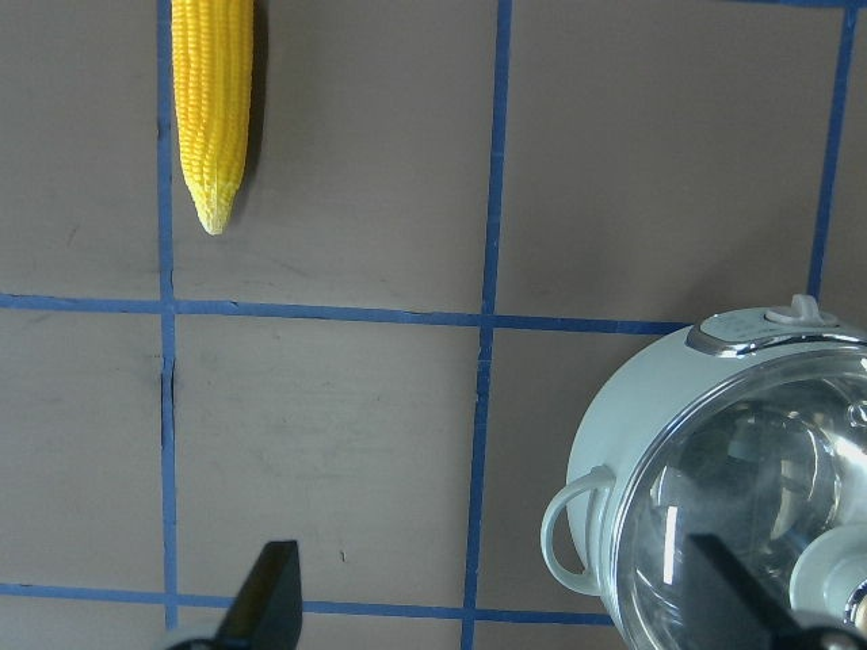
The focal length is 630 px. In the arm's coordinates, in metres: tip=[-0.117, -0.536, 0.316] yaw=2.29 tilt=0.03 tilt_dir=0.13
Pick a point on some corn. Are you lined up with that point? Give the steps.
Corn: pixel (212, 30)
Where the gripper would land: (460, 349)
Gap right in the picture ≈ -0.161 m
Gap up in the picture ≈ 0.217 m
Picture right, in the arm's axes = (cos(yaw), sin(yaw)) = (cos(2.29), sin(2.29)) = (-0.659, 0.752)
Picture up, in the arm's axes = (-sin(yaw), cos(yaw)) = (-0.752, -0.659)
Move = gap right × picture right + gap up × picture up = -0.161 × (-0.659, 0.752) + 0.217 × (-0.752, -0.659) = (-0.057, -0.264) m
New position = tip + move = (-0.117, -0.536) + (-0.057, -0.264) = (-0.174, -0.800) m
Length of the move = √((-0.057)² + (-0.264)²) = 0.270 m
Lined up (within 0.02 m)? 0.270 ≥ 0.02, so no
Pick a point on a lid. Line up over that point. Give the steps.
Lid: pixel (760, 466)
Where the gripper would land: (460, 349)
Gap right in the picture ≈ 0.203 m
Gap up in the picture ≈ -0.073 m
Picture right, in the arm's axes = (cos(yaw), sin(yaw)) = (cos(2.29), sin(2.29)) = (-0.659, 0.752)
Picture up, in the arm's axes = (-sin(yaw), cos(yaw)) = (-0.752, -0.659)
Move = gap right × picture right + gap up × picture up = 0.203 × (-0.659, 0.752) + (-0.073) × (-0.752, -0.659) = (-0.079, 0.201) m
New position = tip + move = (-0.117, -0.536) + (-0.079, 0.201) = (-0.196, -0.335) m
Length of the move = √((-0.079)² + 0.201²) = 0.216 m
Lined up before moving (within 0.02 m)? 0.216 ≥ 0.02, so no
